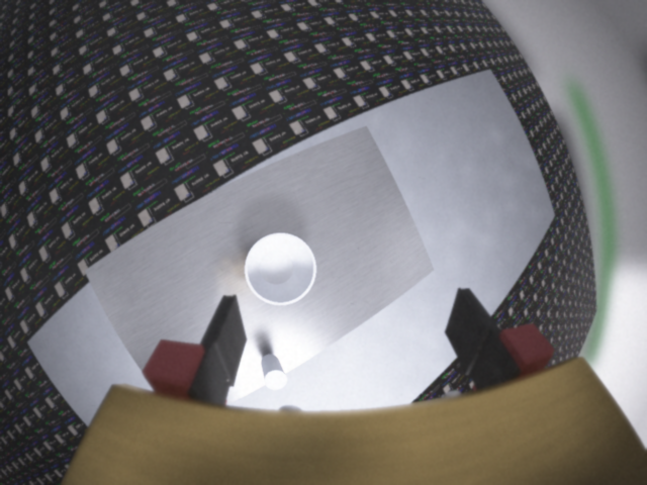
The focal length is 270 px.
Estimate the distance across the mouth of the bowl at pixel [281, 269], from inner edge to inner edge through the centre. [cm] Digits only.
9.4
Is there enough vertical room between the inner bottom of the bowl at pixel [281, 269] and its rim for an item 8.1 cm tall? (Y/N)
N.
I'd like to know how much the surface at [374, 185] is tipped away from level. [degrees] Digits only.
0
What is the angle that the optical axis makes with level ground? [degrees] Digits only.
72
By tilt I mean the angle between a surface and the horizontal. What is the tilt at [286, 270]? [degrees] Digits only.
1
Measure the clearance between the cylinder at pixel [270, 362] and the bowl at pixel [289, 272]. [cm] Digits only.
9.5
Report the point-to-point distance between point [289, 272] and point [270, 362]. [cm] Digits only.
14.4
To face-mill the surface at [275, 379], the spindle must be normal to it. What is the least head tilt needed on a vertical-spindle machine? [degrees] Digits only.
0
